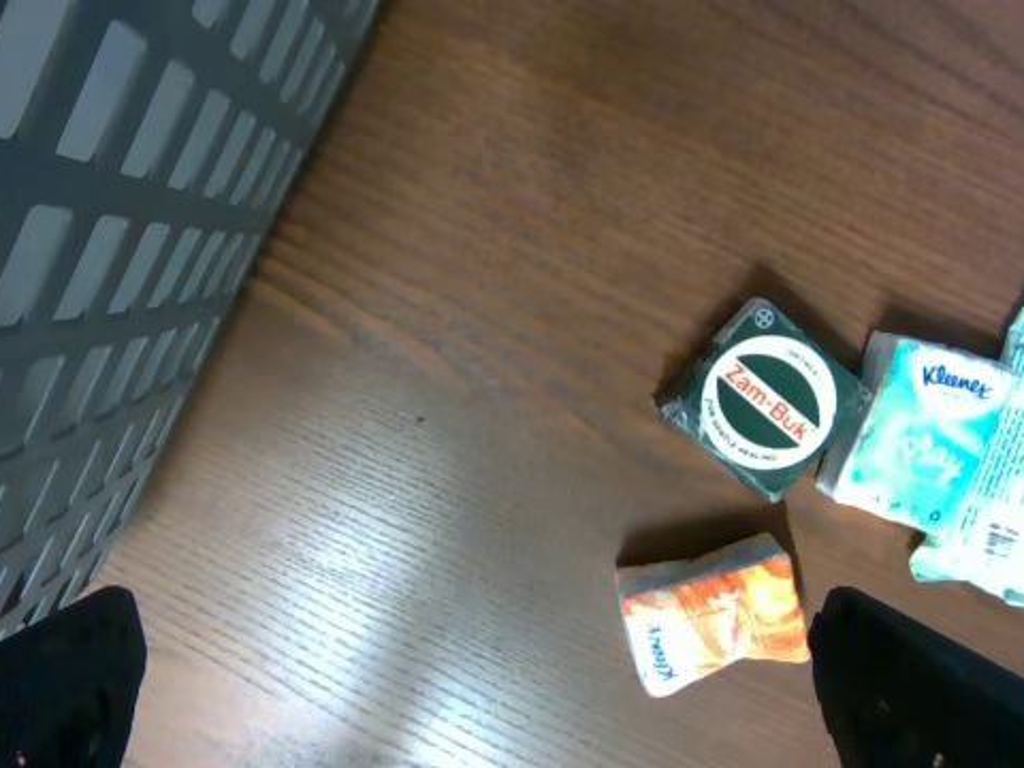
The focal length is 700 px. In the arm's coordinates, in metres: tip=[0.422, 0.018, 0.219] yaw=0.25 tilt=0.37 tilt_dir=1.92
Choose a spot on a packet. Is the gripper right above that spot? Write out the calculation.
Packet: at (709, 606)
Going straight down, the gripper lands at: (487, 414)
Offset right in the picture ≈ 0.094 m
Offset up in the picture ≈ -0.075 m
Picture right, in the arm's axes = (cos(yaw), sin(yaw)) = (cos(0.25), sin(0.25)) = (0.969, 0.247)
Picture up, in the arm's axes = (-sin(yaw), cos(yaw)) = (-0.247, 0.969)
Move = offset right × picture right + offset up × picture up = 0.094 × (0.969, 0.247) + (-0.075) × (-0.247, 0.969) = (0.110, -0.049) m
Target = tip + move = (0.422, 0.018) + (0.110, -0.049) = (0.532, -0.031) m
Length of the move = √(0.110² + (-0.049)²) = 0.120 m
Lined up (within 0.02 m)? 0.120 ≥ 0.02, so no
